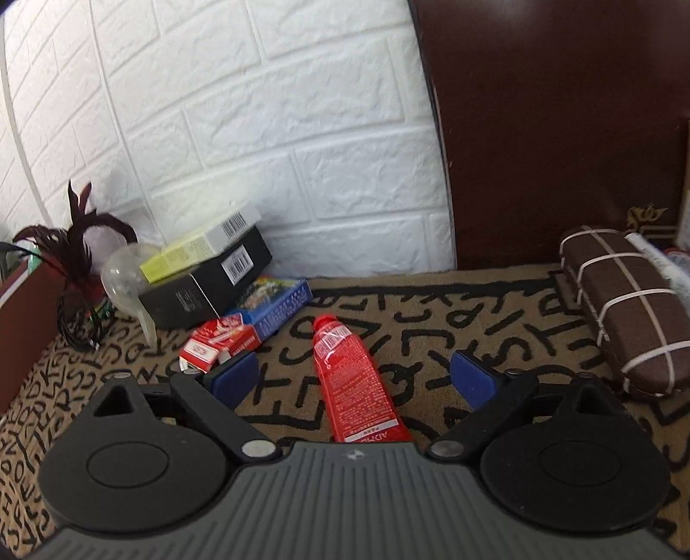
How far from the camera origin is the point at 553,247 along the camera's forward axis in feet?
0.738

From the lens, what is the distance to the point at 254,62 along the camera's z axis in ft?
0.675

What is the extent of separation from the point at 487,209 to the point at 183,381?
0.733 ft

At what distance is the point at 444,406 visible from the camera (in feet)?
0.503

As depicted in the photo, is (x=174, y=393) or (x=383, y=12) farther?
(x=383, y=12)

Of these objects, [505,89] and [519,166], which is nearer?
[505,89]

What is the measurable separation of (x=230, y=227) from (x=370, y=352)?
14.8 cm

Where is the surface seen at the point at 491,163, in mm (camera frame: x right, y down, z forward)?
(97, -82, 203)

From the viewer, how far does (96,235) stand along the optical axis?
0.359 metres

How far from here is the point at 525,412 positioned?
0.072 m

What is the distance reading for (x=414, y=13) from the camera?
6.15 inches

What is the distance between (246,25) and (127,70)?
0.154 metres

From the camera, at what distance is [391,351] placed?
19.4 cm

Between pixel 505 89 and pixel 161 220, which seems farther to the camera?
pixel 161 220

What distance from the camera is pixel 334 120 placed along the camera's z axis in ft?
0.741

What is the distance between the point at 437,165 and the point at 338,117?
0.083 m

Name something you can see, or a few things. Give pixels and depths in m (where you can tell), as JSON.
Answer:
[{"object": "blue box", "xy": [276, 306], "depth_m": 0.235}, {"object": "clear funnel", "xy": [123, 276]}, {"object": "red-and-white pack", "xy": [218, 345], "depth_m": 0.204}, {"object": "red tube", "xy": [354, 379]}, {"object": "black box", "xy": [207, 280], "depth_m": 0.235}]

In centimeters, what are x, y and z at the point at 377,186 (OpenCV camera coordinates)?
(1.9, -7.4, 25.2)
